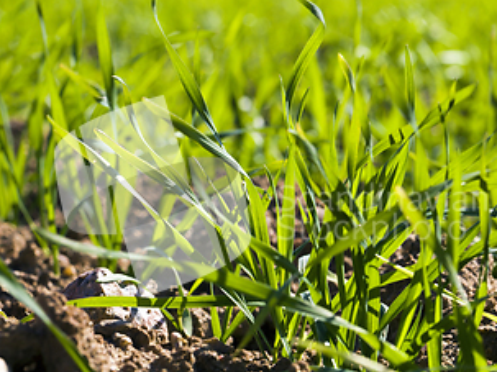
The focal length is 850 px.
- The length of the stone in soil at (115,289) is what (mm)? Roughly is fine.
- 43 mm
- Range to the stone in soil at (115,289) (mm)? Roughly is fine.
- 353 mm
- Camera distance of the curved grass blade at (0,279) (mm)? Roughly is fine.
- 248 mm
